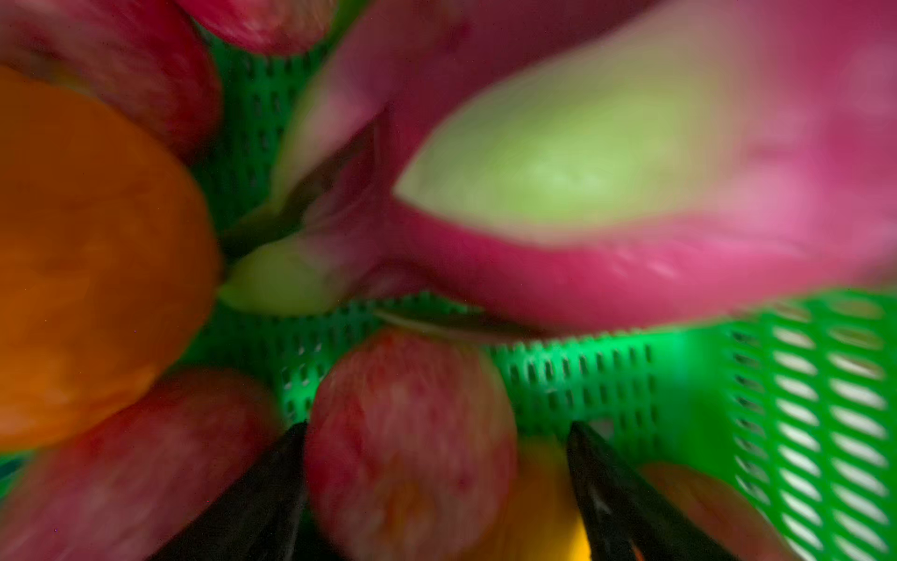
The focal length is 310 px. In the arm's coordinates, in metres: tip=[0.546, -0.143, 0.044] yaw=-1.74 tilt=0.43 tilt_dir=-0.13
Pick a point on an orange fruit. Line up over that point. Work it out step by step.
Orange fruit: at (88, 253)
Going straight down, the gripper lands at: (438, 444)
Offset right in the image ≈ -0.057 m
Offset up in the image ≈ 0.053 m
Image right, in the arm's axes = (cos(yaw), sin(yaw)) = (cos(-1.74), sin(-1.74)) = (-0.168, -0.986)
Image up, in the arm's axes = (-sin(yaw), cos(yaw)) = (0.986, -0.168)
Move = offset right × image right + offset up × image up = -0.057 × (-0.168, -0.986) + 0.053 × (0.986, -0.168) = (0.062, 0.047) m
New position = tip + move = (0.546, -0.143) + (0.062, 0.047) = (0.608, -0.096) m
Length of the move = √(0.062² + 0.047²) = 0.078 m
Already lined up (within 0.02 m)? 0.078 ≥ 0.02, so no
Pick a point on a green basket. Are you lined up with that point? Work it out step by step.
Green basket: at (680, 370)
Going straight down, the gripper lands at: (438, 444)
Offset right in the image ≈ 0.093 m
Offset up in the image ≈ 0.012 m
Image right, in the arm's axes = (cos(yaw), sin(yaw)) = (cos(-1.74), sin(-1.74)) = (-0.168, -0.986)
Image up, in the arm's axes = (-sin(yaw), cos(yaw)) = (0.986, -0.168)
Move = offset right × image right + offset up × image up = 0.093 × (-0.168, -0.986) + 0.012 × (0.986, -0.168) = (-0.004, -0.094) m
New position = tip + move = (0.546, -0.143) + (-0.004, -0.094) = (0.542, -0.237) m
Length of the move = √((-0.004)² + (-0.094)²) = 0.094 m
Lined up (within 0.02 m)? 0.094 ≥ 0.02, so no
